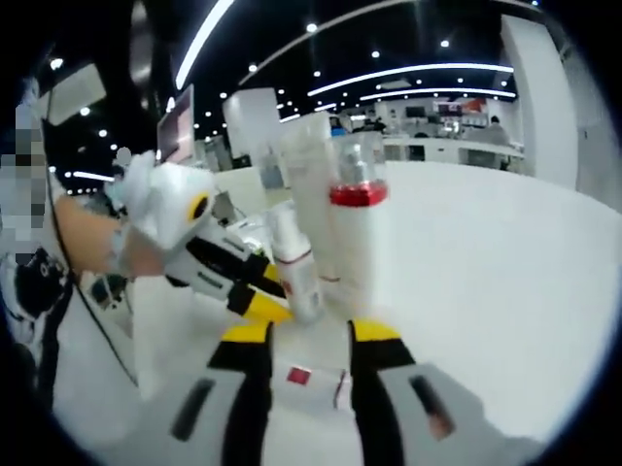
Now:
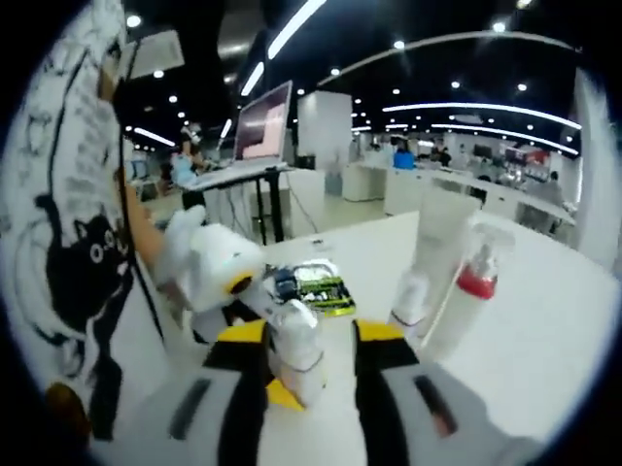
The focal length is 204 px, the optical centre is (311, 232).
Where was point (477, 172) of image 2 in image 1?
[413, 132]
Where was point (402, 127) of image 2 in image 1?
[331, 107]
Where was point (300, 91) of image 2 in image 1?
[223, 95]
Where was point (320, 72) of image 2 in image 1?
[238, 72]
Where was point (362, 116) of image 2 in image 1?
[289, 105]
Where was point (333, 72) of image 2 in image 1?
[251, 69]
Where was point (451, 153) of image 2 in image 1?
[385, 121]
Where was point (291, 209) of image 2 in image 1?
[235, 215]
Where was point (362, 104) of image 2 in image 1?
[286, 93]
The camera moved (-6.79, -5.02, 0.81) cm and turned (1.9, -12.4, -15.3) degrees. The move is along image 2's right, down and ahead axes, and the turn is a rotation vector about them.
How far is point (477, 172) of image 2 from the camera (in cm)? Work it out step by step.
Match in image 1: (413, 132)
Lens distortion: too large to triangulate
Depth ≈ 339.5 cm
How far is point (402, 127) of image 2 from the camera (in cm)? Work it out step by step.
Match in image 1: (331, 107)
Lens distortion: too large to triangulate
Depth ≈ 456.7 cm
